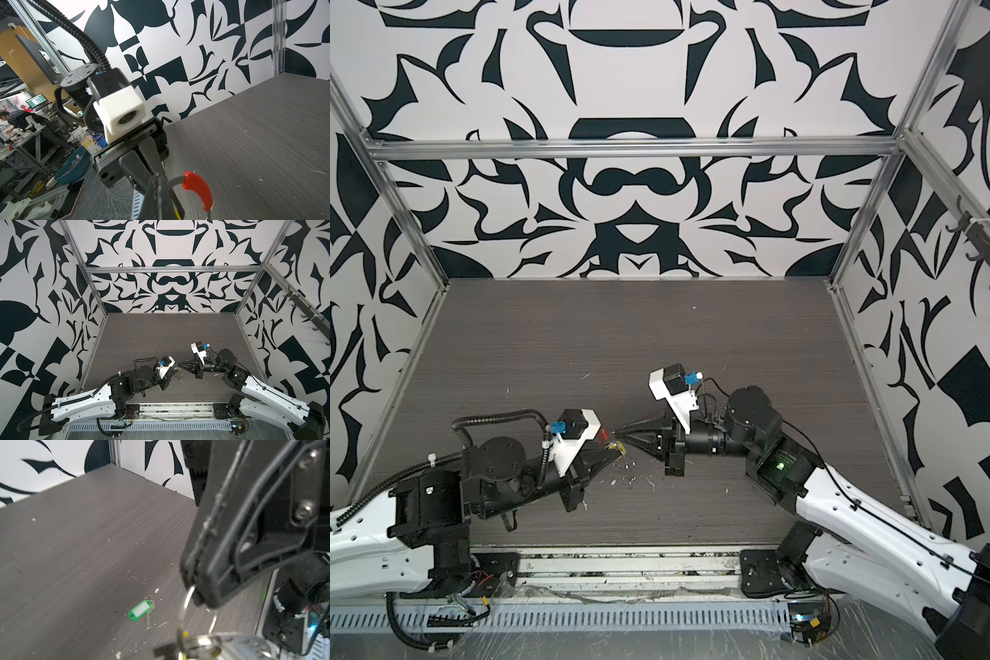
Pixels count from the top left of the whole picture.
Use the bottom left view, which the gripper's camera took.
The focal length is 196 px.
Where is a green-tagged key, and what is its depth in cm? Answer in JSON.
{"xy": [140, 610], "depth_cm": 38.0}
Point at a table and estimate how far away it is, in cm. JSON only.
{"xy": [28, 583], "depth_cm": 39.4}
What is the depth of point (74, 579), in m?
0.413
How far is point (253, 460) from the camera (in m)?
0.068
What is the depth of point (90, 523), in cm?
54.5
